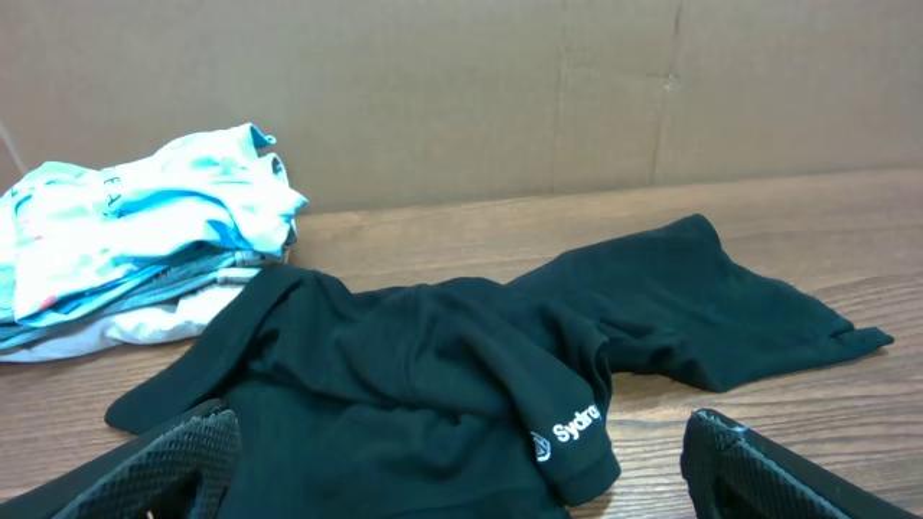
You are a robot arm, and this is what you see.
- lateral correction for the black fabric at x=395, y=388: Left
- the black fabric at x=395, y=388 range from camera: 0.308 m
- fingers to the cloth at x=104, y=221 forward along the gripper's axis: 0.295 m
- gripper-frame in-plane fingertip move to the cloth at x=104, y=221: Left: 0.303 m and down: 0.070 m
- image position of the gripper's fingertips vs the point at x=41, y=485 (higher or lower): Higher
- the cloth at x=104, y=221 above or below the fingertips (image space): Above
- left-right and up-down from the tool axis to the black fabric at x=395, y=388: Left: 0.044 m and down: 0.139 m
